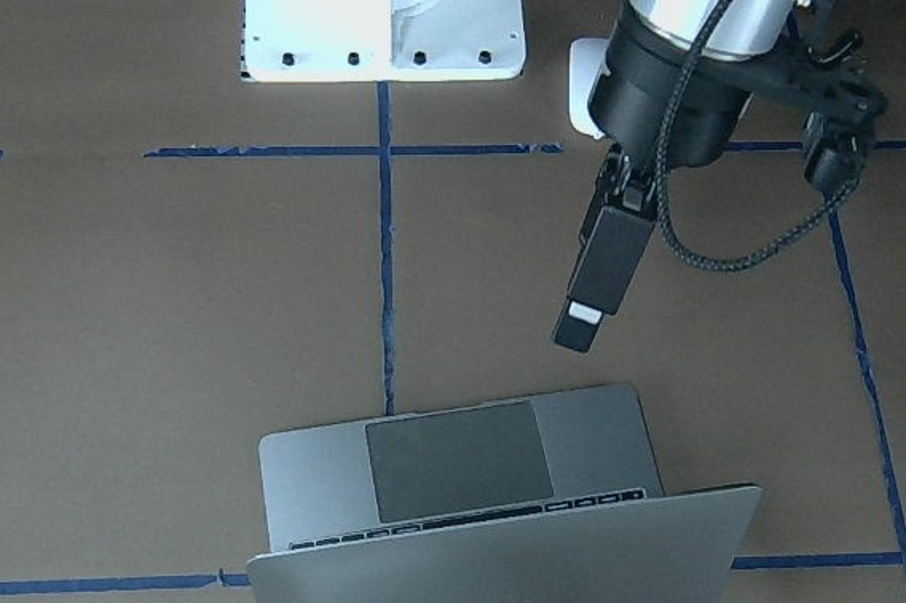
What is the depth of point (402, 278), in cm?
94.3
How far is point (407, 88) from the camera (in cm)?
102.8
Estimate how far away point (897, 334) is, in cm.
94.5
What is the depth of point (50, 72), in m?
1.015
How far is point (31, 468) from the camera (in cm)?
85.7
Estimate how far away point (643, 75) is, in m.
0.520
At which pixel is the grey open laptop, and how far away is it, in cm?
(543, 527), 64.1 cm
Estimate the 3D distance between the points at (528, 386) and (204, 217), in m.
0.324
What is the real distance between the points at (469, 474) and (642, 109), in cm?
38.8
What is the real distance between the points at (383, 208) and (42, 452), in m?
0.353
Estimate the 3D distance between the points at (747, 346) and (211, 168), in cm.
49.4
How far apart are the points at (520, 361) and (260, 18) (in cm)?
43.0
